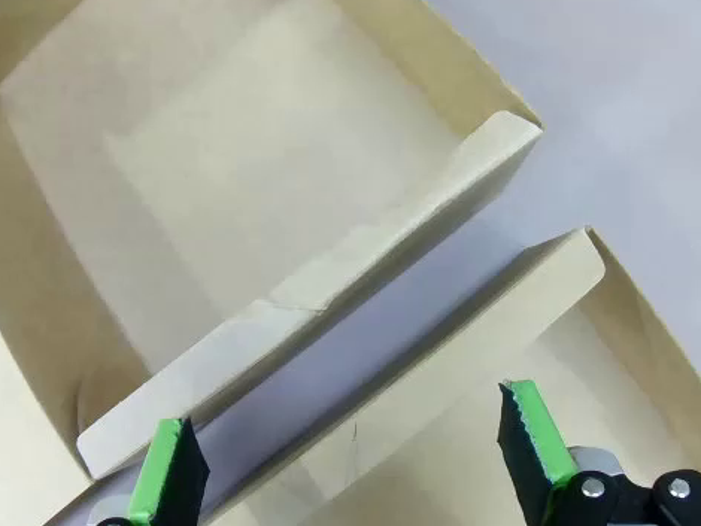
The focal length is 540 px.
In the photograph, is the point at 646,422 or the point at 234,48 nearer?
the point at 646,422

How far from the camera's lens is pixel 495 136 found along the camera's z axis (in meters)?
0.158

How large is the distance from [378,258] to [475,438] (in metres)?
0.118

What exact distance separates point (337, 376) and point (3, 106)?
24.9cm

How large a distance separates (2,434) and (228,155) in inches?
6.31

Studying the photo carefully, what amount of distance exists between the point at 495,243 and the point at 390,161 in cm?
6.0

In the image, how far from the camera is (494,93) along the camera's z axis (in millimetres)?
172

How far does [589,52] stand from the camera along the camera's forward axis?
0.775 ft

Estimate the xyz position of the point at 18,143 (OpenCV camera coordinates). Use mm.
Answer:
(-190, -68, 264)

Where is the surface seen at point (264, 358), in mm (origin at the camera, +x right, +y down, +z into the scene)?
(-25, 28, 158)

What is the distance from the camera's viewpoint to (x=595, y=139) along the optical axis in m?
0.233

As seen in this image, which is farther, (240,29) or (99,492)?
(240,29)

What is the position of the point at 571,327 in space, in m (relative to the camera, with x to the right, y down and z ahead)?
(0.099, 0.029, 0.226)

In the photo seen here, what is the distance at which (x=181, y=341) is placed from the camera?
0.807ft

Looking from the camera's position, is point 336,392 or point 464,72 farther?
point 336,392

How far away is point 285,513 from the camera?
0.496 ft

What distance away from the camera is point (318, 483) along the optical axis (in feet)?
0.497

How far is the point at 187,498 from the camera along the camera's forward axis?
11.5cm

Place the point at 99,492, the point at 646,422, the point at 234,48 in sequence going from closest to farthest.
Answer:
the point at 99,492 < the point at 646,422 < the point at 234,48

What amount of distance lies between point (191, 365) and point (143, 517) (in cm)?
6.5

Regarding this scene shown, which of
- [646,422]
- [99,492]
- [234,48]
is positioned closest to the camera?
[99,492]

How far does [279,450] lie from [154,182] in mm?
142

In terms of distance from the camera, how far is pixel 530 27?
0.787 ft
